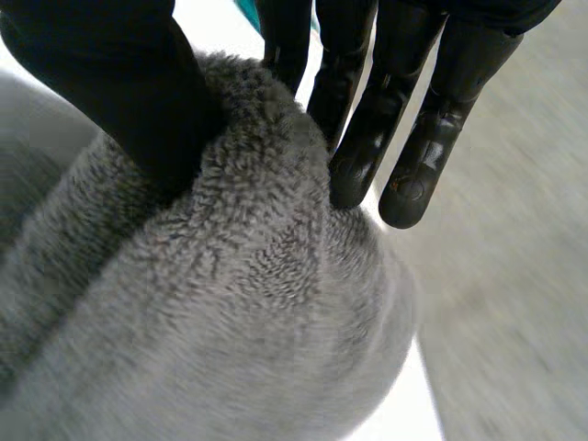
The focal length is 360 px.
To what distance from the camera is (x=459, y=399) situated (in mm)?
553

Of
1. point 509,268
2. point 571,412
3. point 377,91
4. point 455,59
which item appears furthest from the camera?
point 509,268

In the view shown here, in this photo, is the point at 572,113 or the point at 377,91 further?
the point at 572,113

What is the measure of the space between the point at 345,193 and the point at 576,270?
0.556 m

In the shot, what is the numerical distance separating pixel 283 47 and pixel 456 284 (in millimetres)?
567

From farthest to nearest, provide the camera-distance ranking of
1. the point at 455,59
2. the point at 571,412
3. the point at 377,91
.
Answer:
the point at 571,412
the point at 377,91
the point at 455,59

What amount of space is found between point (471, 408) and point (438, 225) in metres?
0.292

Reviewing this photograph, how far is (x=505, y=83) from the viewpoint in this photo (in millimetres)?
637

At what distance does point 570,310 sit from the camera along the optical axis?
0.506 metres

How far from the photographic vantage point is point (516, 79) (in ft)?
2.058

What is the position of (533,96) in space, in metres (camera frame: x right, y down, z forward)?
(0.409, -0.204, 0.605)

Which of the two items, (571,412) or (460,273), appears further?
(460,273)

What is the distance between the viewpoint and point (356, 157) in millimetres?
125

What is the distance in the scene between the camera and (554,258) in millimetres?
532

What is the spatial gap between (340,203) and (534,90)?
65.6 centimetres

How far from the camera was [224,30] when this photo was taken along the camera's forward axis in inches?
16.38

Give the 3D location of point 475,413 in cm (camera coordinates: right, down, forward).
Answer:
(27.6, 29.4, 53.6)

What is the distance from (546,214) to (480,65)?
0.566m

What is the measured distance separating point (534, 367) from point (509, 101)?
433 millimetres

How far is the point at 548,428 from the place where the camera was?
1.597ft

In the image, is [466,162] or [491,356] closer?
[491,356]

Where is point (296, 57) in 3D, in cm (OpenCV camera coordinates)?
(0.2, -6.3, 14.2)

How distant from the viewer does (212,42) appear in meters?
0.383
